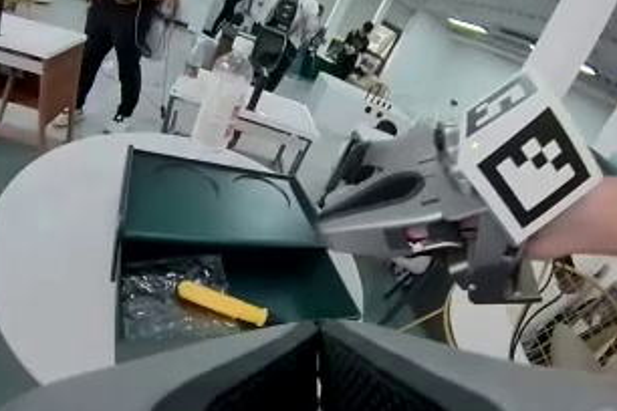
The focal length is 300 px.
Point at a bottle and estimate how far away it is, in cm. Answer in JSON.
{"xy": [232, 71], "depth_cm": 43.8}
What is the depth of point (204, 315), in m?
0.28
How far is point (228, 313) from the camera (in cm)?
29.1
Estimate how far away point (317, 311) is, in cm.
35.4
